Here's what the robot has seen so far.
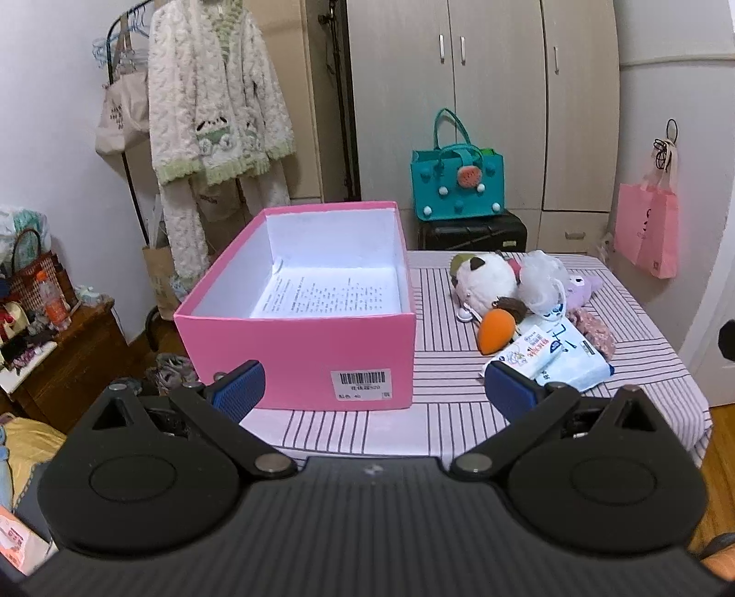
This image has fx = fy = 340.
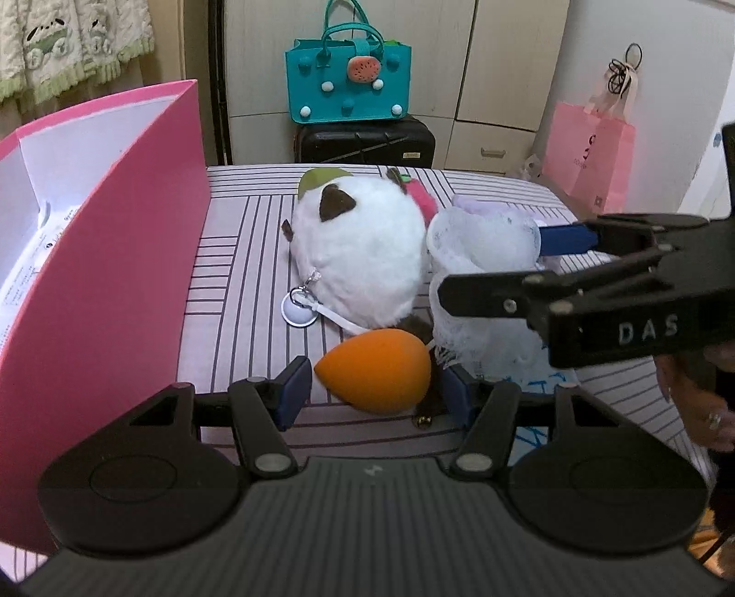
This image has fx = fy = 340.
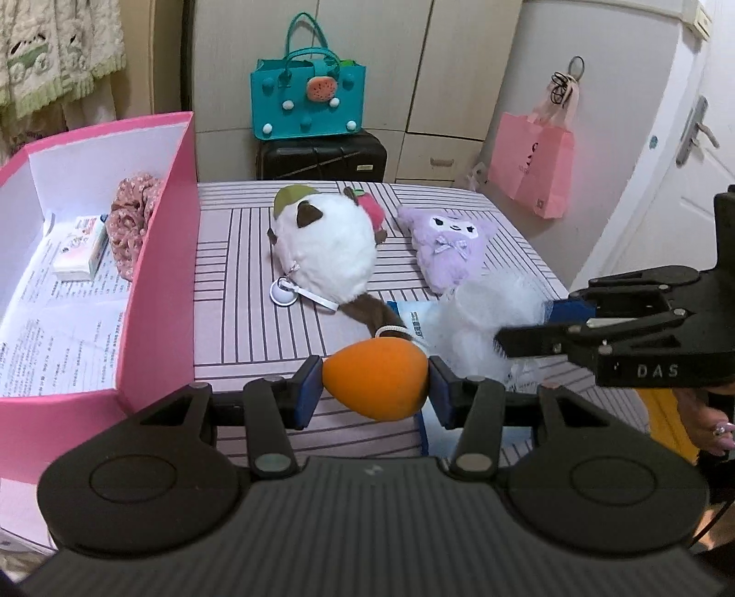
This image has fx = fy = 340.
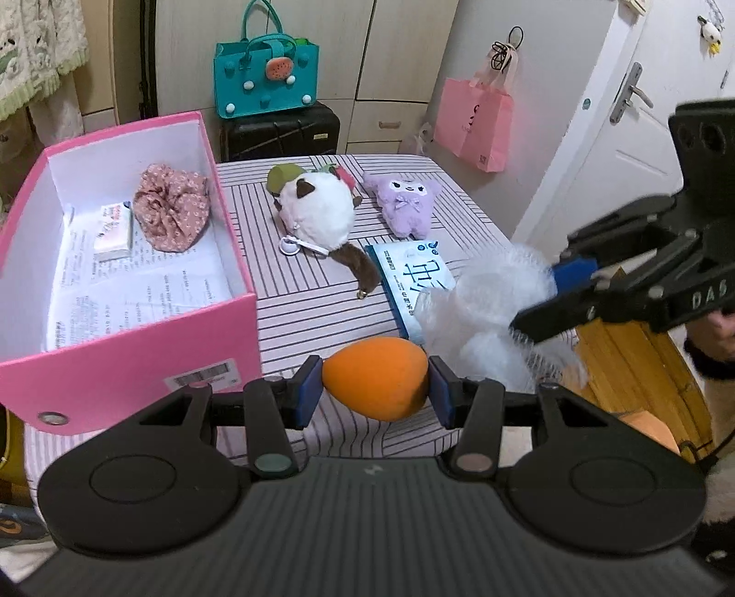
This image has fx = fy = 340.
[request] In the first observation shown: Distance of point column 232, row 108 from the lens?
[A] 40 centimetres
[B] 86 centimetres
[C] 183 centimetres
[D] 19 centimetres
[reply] [B]
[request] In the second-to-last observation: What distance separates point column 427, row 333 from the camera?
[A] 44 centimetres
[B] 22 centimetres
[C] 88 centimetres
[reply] [B]
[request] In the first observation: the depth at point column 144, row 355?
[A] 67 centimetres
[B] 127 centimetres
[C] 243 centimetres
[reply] [B]
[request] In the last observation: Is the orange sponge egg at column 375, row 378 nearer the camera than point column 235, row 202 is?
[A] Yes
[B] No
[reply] [A]
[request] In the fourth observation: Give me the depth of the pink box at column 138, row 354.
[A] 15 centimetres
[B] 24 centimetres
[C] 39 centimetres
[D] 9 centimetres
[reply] [A]
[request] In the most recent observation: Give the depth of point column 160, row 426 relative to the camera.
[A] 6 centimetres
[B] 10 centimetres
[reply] [A]
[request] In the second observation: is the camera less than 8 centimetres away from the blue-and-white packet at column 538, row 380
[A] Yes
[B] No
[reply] [B]
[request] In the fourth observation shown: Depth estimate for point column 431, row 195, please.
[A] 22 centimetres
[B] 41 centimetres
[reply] [B]
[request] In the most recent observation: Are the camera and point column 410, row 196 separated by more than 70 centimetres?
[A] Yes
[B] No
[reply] [B]
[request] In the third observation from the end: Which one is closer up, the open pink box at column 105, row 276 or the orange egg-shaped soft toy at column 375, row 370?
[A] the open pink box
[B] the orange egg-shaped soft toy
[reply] [A]
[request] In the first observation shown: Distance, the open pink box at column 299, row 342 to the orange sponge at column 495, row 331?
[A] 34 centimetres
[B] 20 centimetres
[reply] [B]
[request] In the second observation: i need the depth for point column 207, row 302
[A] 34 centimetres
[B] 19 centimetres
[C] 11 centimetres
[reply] [B]
